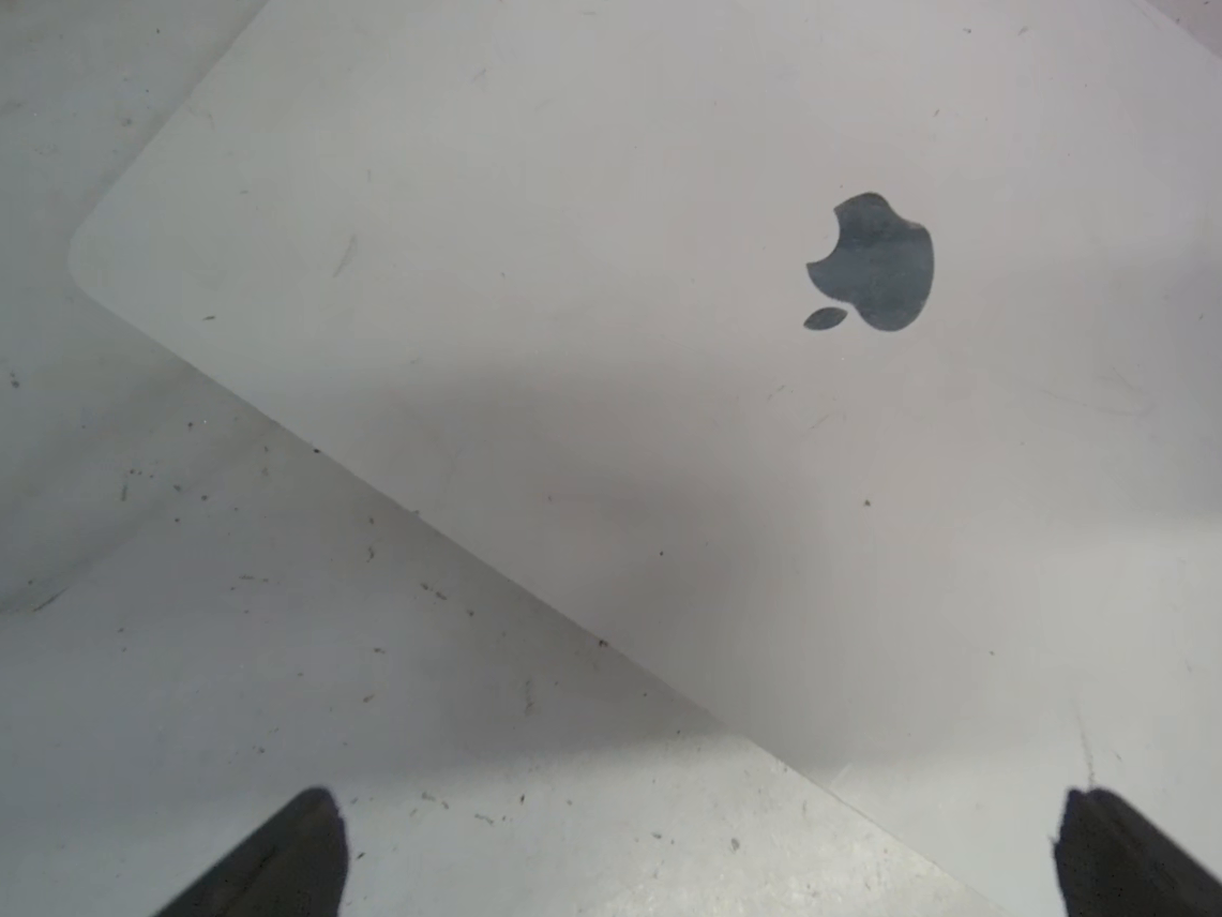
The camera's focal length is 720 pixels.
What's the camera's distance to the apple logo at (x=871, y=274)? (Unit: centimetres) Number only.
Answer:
17.8
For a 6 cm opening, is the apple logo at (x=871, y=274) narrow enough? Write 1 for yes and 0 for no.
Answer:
1
